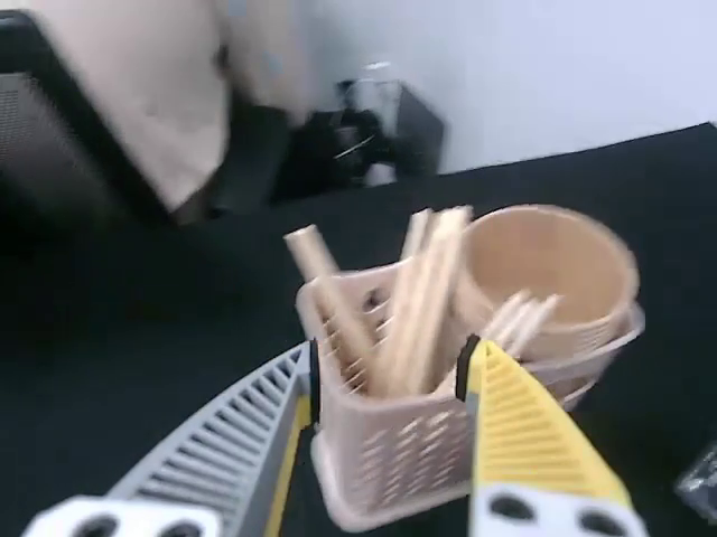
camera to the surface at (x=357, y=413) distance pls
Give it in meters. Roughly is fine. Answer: 0.21 meters
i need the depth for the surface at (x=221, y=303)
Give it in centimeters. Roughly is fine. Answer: 42 centimeters
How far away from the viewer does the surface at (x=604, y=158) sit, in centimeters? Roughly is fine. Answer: 54 centimeters
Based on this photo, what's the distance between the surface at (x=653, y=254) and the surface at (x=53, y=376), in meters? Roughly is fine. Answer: 0.51 meters
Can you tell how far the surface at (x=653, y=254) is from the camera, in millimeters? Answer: 463 millimeters
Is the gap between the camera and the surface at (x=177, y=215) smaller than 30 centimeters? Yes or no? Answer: No
